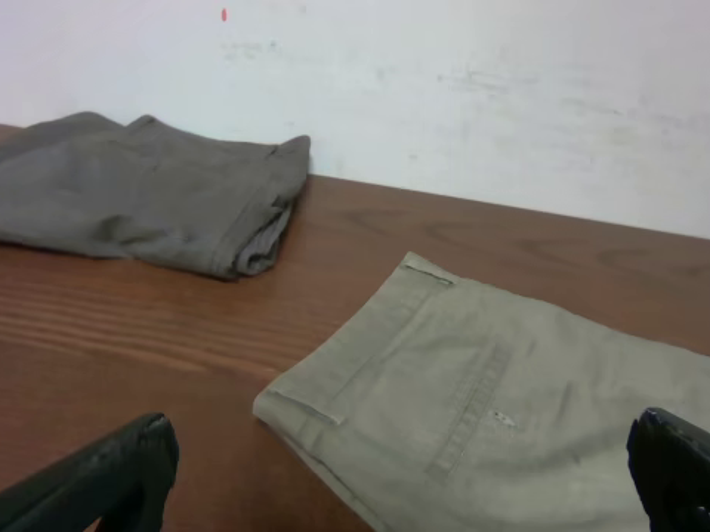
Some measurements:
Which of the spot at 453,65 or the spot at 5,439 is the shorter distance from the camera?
the spot at 5,439

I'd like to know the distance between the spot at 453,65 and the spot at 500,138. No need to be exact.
101 millimetres

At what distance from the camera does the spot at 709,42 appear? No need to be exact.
473 millimetres

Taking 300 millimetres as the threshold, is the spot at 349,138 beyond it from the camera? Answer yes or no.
yes

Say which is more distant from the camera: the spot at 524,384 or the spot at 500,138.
the spot at 500,138

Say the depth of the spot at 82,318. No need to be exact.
351 millimetres

